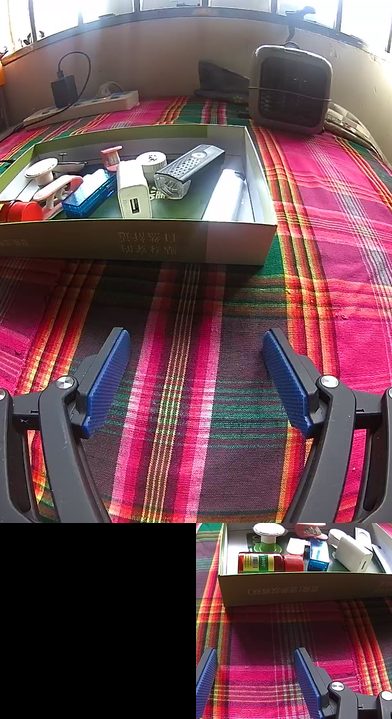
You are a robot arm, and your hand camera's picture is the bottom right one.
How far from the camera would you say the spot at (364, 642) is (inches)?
Roughly 5.9 inches.

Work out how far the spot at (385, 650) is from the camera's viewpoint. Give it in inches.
Roughly 5.8 inches.

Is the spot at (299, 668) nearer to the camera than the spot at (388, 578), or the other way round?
The spot at (299, 668).

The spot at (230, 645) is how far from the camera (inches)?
Roughly 4.9 inches.

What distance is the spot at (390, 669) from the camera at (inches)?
Roughly 5.4 inches.

